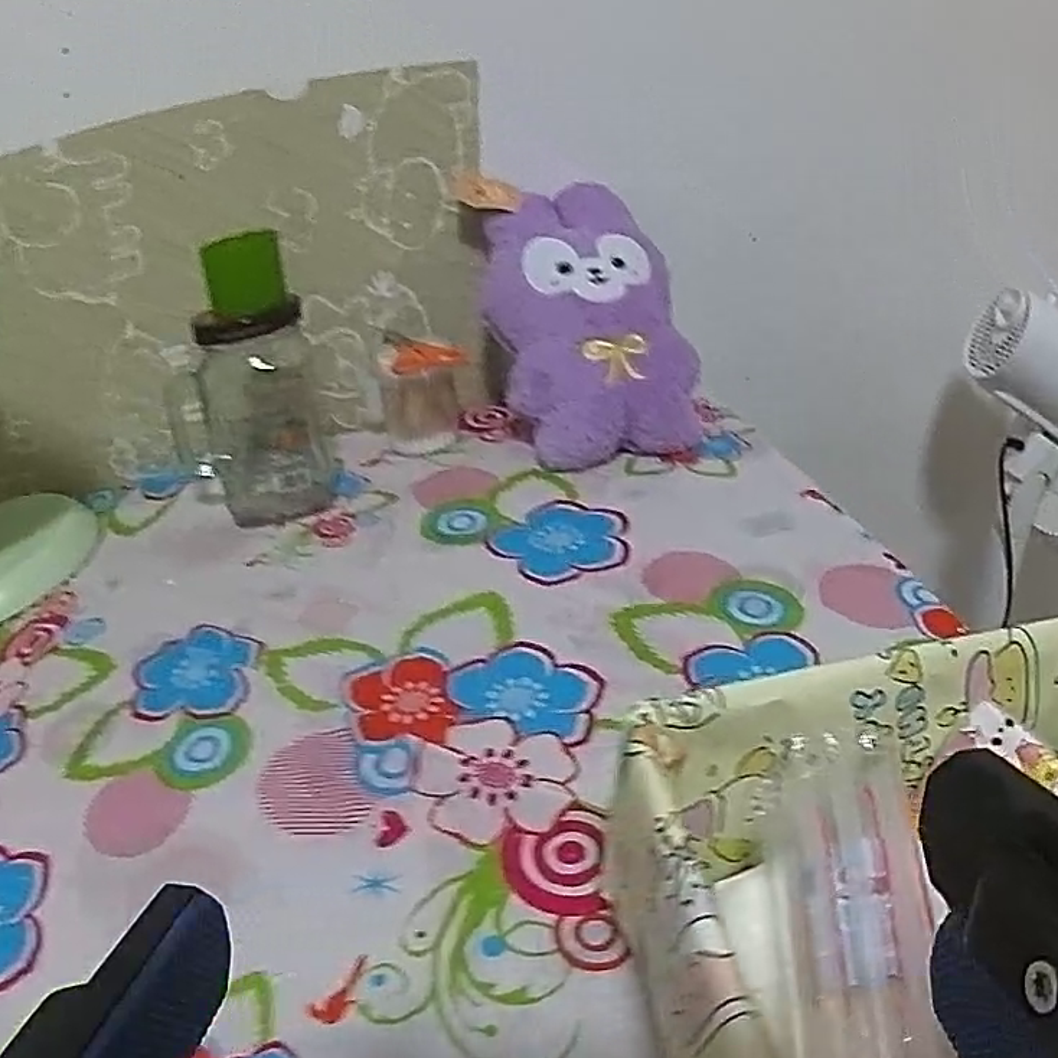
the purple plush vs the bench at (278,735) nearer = bench
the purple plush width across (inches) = 4.8
